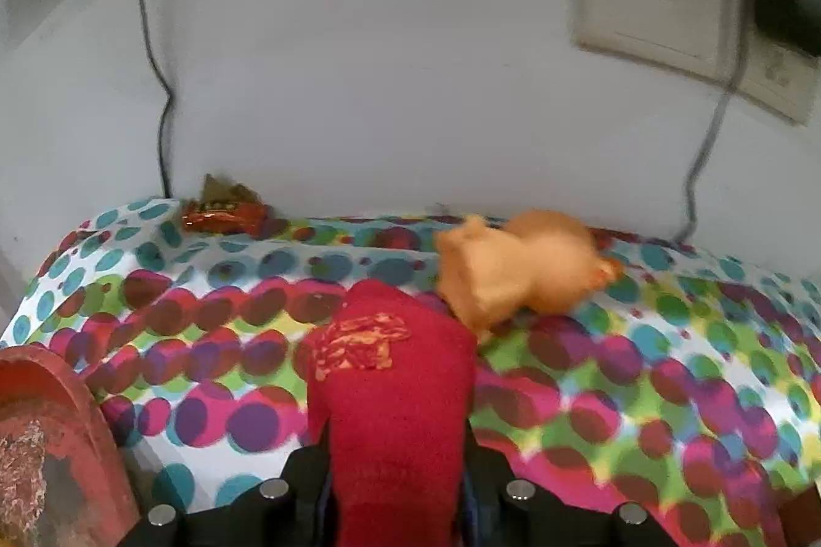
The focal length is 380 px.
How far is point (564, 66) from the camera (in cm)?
14.8
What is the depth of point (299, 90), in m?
0.188
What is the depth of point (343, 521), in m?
0.072
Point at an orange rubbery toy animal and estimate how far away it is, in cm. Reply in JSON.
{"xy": [544, 264], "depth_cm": 14.3}
